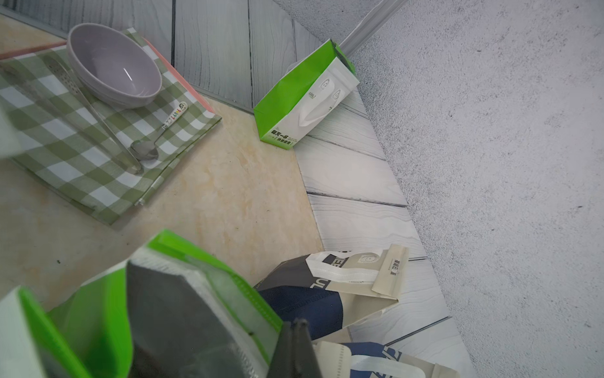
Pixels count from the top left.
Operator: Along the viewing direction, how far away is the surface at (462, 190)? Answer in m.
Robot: Its depth is about 0.469m.
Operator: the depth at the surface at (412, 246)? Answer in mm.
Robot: Around 520mm.
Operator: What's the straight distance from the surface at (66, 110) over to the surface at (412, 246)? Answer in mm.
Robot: About 663mm, straight-line.
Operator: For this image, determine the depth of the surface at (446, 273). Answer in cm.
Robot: Depth: 47.9cm.
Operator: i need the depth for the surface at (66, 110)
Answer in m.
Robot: Its depth is about 0.293m.
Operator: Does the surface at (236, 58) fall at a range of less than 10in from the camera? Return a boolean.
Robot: false
